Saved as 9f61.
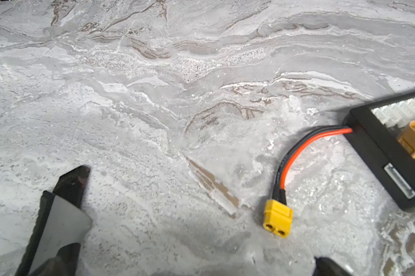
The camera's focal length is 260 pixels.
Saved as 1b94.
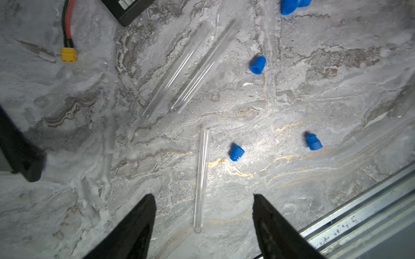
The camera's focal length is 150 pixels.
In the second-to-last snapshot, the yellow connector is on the right.
